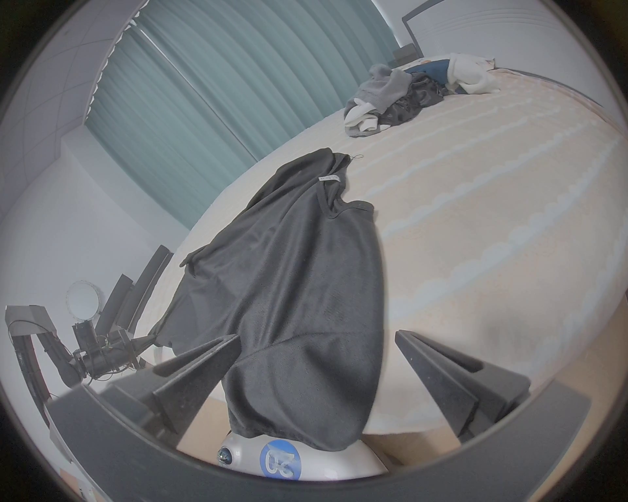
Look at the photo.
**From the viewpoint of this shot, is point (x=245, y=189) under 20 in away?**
no

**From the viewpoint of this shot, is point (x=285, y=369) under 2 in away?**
no

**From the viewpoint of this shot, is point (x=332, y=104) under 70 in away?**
yes

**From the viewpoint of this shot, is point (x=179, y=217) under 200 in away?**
yes

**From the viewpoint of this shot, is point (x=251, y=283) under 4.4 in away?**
no

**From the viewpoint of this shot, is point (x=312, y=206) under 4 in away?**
no

